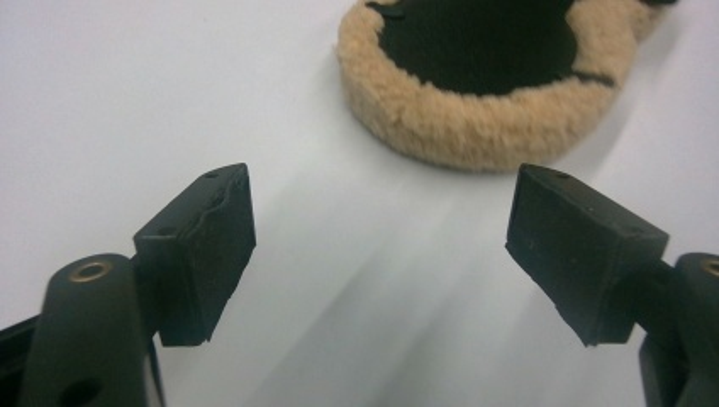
the surface at (234, 61) range from camera ... 21.3 cm
which nearer the surface at (255, 326) or the surface at (607, 268) ... the surface at (607, 268)
camera-to-surface at (626, 31) distance ... 16.5 cm
